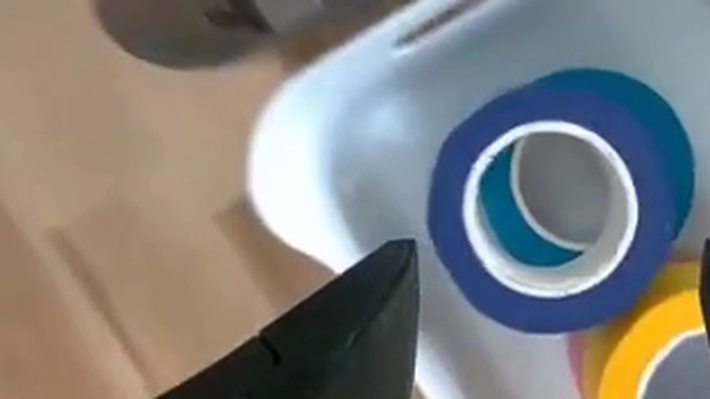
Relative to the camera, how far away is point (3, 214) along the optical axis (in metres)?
0.251

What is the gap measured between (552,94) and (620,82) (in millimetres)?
30

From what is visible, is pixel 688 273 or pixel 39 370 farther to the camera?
pixel 39 370

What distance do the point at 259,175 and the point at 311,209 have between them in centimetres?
2.5

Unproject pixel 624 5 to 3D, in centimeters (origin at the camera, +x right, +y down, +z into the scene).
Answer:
(8.1, -5.8, 20.6)

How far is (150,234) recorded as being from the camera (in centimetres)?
24.6

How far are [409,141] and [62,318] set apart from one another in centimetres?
12.3

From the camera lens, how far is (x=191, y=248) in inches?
9.62

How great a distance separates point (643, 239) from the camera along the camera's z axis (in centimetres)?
16.8

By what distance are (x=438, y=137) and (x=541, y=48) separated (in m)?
0.041

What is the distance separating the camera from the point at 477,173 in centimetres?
17.8

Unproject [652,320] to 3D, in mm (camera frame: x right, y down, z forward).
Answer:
(71, 30, 169)

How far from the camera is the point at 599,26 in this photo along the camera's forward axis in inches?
8.22

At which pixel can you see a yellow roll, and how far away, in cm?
(672, 391), 17.5 cm

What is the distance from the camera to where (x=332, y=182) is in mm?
209

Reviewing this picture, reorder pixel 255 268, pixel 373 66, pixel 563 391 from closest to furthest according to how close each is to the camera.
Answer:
pixel 373 66 → pixel 563 391 → pixel 255 268

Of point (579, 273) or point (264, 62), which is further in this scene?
point (264, 62)

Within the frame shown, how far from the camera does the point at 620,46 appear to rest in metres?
0.209
